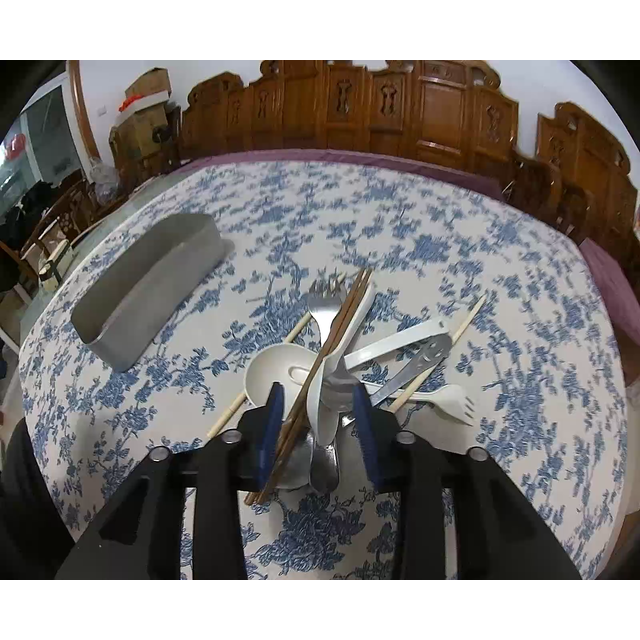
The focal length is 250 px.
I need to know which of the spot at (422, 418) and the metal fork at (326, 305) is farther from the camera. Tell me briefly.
That's the metal fork at (326, 305).
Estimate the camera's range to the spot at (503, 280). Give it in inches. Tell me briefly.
Roughly 9.2 in from the viewpoint.
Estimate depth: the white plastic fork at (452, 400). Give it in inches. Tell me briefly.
It's roughly 5.7 in from the lens.
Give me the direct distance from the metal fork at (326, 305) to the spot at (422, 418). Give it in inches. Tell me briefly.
That's roughly 5.0 in.
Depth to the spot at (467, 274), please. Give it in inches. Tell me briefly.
Somewhere near 9.5 in.
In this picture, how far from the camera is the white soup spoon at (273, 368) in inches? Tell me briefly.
6.8 in.
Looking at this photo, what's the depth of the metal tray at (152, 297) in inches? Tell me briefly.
8.1 in from the camera.
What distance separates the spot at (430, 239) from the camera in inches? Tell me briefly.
It's 11.1 in away.
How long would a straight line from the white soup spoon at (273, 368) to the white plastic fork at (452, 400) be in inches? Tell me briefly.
It's about 5.0 in.
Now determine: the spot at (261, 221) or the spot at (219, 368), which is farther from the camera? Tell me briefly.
It would be the spot at (261, 221).
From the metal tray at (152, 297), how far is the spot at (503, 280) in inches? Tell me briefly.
Around 15.5 in, point to point.
